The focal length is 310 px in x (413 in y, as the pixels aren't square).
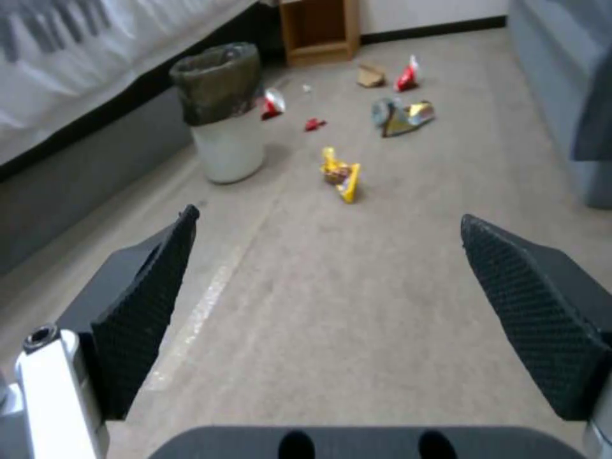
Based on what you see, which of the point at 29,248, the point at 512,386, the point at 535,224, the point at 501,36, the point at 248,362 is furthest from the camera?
the point at 501,36

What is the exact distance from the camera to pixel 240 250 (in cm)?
70.7

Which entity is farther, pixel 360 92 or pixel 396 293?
pixel 360 92

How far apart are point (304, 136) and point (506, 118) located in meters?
0.638

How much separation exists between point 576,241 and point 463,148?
0.362 m

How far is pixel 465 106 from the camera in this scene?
40.93 inches

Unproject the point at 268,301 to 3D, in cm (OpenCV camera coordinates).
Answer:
(-7.0, 10.1, 57.8)

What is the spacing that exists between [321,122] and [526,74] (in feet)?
2.394

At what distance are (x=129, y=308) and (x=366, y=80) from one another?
1.430m

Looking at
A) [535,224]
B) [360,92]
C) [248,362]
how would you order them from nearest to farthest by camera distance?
[248,362]
[535,224]
[360,92]

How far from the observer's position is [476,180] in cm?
72.7

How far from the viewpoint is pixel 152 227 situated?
844 mm

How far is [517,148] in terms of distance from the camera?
792mm

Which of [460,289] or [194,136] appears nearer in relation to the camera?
[460,289]

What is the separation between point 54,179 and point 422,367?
1.011 metres

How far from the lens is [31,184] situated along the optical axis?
2.701 ft

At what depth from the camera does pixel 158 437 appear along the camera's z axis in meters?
0.432

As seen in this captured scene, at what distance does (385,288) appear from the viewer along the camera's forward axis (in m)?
0.548

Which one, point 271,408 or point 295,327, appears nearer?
point 271,408

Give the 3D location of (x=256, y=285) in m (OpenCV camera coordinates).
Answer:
(-0.097, 0.084, 0.614)

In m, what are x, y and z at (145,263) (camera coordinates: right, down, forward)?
(-0.045, 0.007, 0.087)

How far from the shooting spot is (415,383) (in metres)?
0.419

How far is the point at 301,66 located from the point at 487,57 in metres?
0.973
